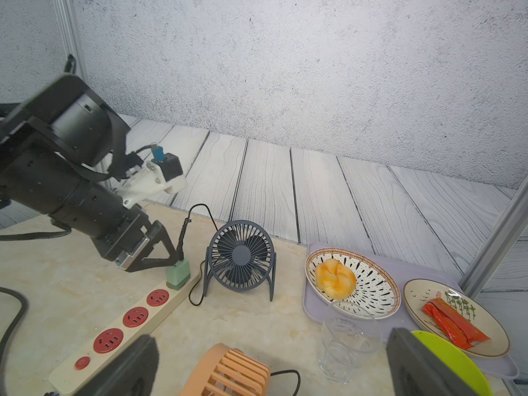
Going from the bottom of the image toward the top, which do you get to later: the mint green plug or the orange fan? -> The mint green plug.
To slide the power strip away from the centre of the photo, which side of it should you push on, right or left? -> Right.
Which way should the wrist camera pan, left or right, to push the mint green plug out of the image soonest? -> Right.
Which way would a fan aimed from the power strip at the orange fan push the air, right or left as seen by the camera? -> Right.
Hooking the mint green plug and towing it leftward across the picture would take it which way, toward the centre or away from the centre? -> Away from the centre.
If the two were slid sideways, each keeping its distance from the camera, until they overlapped in the picture, which of the orange fan or the power strip would be partly hidden? -> The power strip.
